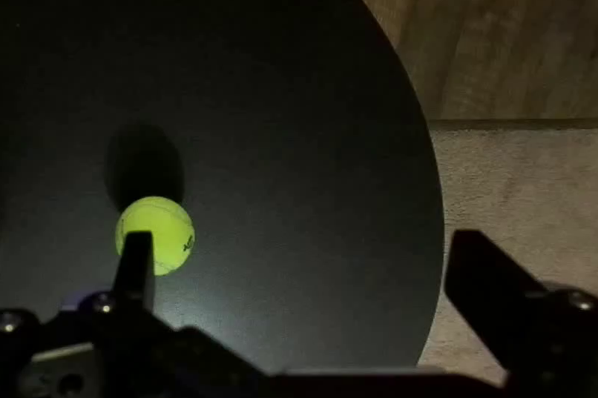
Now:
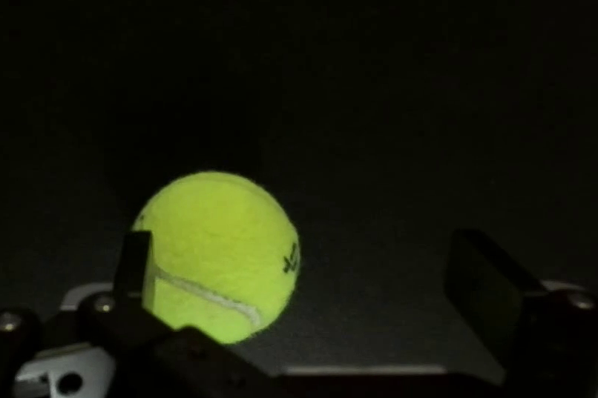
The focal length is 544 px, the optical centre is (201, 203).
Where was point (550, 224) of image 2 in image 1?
[336, 214]
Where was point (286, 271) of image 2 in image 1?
[185, 250]
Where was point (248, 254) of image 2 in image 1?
[167, 245]
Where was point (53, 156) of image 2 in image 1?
[79, 178]
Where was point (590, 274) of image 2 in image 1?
[355, 238]
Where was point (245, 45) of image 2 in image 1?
[179, 129]
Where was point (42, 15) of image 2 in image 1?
[76, 114]
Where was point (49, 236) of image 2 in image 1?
[76, 213]
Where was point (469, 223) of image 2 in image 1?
[292, 212]
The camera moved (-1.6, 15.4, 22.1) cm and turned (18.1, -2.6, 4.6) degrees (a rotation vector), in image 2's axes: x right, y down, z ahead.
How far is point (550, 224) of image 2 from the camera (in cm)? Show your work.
In image 1: (336, 214)
Lens distortion: small
Corrected for the turn = (336, 214) rotated by (-18.1, 2.6, -4.6) degrees = (379, 381)
Parallax in x = 379 - 550 = -171 px
Pixels from centre = 379 - 201 = 178 px
Depth = (focal length * move right - pixels from centre * move ahead) / parallax = (544 * (-1.6) - 178 * 22.1) / (-171) = (-870.4 - 3933.8) / (-171) = -4804.2 / (-171) = 28.1 cm
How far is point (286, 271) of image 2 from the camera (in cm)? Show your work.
In image 1: (185, 250)
Lens distortion: small
Corrected for the turn = (185, 250) rotated by (-18.1, 2.6, -4.6) degrees = (221, 434)
Parallax in y = 434 - 271 = 163 px
Pixels from centre = 434 - 203 = 231 px
Depth = (focal length * move down - pixels from centre * move ahead) / parallax = (544 * 15.4 - 231 * 22.1) / 163 = (8377.6 - 5105.1) / 163 = 3272.5 / 163 = 20.1 cm
